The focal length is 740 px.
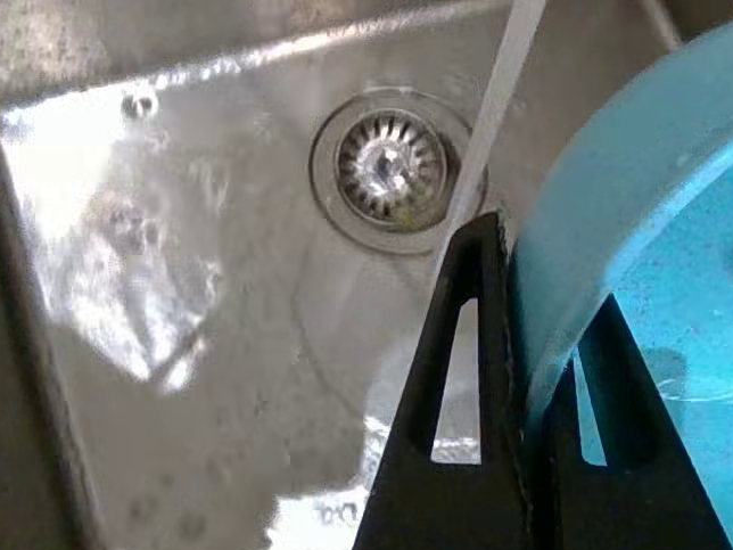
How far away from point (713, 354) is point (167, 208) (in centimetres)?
36.7

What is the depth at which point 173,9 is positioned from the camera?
1.406 feet

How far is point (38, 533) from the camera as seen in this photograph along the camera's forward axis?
1.169ft

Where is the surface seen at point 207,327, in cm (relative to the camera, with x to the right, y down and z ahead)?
(-9.0, 3.0, 44.2)

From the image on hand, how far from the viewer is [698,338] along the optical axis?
15.1 cm

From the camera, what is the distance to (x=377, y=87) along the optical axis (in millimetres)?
492

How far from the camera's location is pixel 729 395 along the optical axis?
0.501 feet

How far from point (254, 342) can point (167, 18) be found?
19.1 cm

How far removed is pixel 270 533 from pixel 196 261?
0.532ft

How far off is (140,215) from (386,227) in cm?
14.7

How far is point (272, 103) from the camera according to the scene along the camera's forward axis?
0.48 metres

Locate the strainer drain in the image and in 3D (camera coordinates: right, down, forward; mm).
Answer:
(390,164), at (18, -72, 479)

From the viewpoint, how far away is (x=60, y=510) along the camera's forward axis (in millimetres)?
393

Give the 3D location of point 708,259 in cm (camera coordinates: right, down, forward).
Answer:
(7.0, -0.3, 14.5)

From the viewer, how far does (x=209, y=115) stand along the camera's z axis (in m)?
0.48
